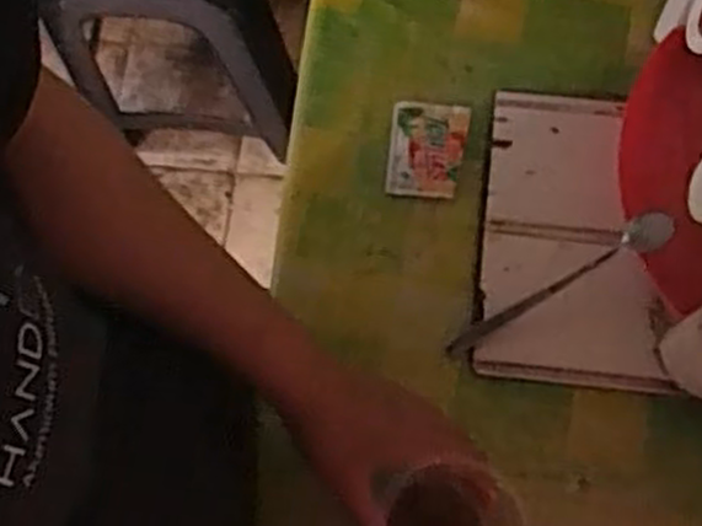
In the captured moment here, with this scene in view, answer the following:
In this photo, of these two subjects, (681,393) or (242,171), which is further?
(242,171)

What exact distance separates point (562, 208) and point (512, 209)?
3.7 cm

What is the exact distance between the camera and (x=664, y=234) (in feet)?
2.055

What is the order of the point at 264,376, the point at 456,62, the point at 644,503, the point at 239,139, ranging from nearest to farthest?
the point at 264,376, the point at 644,503, the point at 456,62, the point at 239,139

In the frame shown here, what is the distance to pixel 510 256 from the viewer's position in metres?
0.683

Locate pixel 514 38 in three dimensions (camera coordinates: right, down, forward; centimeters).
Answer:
(12.8, -17.6, 71.7)

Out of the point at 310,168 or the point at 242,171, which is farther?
the point at 242,171

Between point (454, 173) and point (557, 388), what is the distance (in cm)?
17.0

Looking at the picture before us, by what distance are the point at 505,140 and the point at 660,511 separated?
11.05 inches

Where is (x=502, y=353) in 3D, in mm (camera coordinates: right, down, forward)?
(106, 62, 665)

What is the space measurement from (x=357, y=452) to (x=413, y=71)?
0.317 m

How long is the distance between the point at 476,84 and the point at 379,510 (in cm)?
33.0

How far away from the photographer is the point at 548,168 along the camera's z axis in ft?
2.264

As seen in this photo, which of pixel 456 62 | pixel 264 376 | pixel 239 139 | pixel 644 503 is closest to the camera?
pixel 264 376

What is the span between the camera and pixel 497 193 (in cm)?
68.8

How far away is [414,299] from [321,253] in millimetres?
75

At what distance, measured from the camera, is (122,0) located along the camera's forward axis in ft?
3.549

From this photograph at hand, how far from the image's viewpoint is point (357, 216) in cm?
69.1

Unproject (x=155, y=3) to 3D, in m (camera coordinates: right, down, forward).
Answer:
(-0.226, -0.302, 1.084)

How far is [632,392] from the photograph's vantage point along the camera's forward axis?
663 mm

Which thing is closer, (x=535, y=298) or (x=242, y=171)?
(x=535, y=298)

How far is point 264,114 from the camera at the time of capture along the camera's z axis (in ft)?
4.149

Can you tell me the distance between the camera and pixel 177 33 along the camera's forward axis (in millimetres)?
1517
